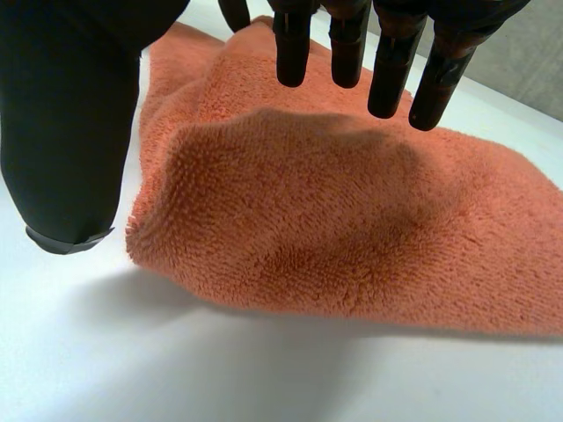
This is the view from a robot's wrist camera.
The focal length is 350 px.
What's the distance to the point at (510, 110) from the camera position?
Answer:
Approximately 546 mm.
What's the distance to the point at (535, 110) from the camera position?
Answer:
Approximately 616 mm.
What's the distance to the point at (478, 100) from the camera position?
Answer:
Approximately 532 mm.
